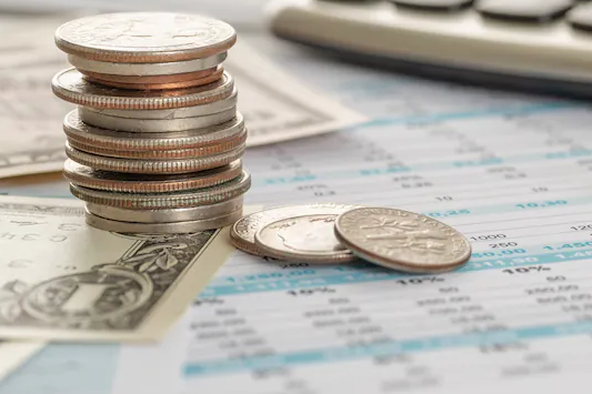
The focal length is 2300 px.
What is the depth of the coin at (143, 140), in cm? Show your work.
Opposite edges: (65, 132), (246, 132)
Real size ≈ 2.4 cm
Size in the image = 246 - 65 = 181 px
Depth = focal length · real size / size in the image = 2300 · 2.4 / 181 = 30.5 cm
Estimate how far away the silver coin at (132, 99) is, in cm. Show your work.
Opposite edges: (51, 88), (235, 92)
Real size ≈ 2.4 cm
Size in the image = √((235 - 51)² + (92 - 88)²) = 184 px
Depth = focal length · real size / size in the image = 2300 · 2.4 / 184 = 30.0 cm
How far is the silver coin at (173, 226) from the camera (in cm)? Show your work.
Opposite edges: (86, 222), (239, 219)
Real size ≈ 2.1 cm
Size in the image = √((239 - 86)² + (222 - 219)²) = 153 px
Depth = focal length · real size / size in the image = 2300 · 2.1 / 153 = 31.6 cm
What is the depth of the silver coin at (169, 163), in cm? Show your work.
Opposite edges: (67, 157), (240, 158)
Real size ≈ 2.3 cm
Size in the image = √((240 - 67)² + (158 - 157)²) = 173 px
Depth = focal length · real size / size in the image = 2300 · 2.3 / 173 = 30.6 cm
